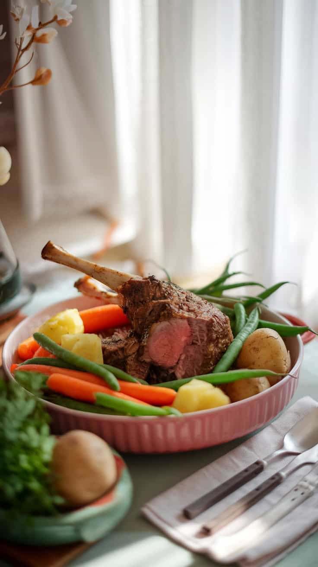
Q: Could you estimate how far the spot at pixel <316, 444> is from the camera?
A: 72.4 cm or so.
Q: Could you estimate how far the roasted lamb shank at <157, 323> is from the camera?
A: 77.6 cm or so.
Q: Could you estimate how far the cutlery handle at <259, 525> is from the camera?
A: 63.8 cm or so.
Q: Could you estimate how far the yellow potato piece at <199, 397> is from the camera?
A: 71.8 cm or so.
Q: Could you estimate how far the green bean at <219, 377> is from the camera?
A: 74.9 cm or so.
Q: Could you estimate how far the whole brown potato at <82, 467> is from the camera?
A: 62.7 cm or so.
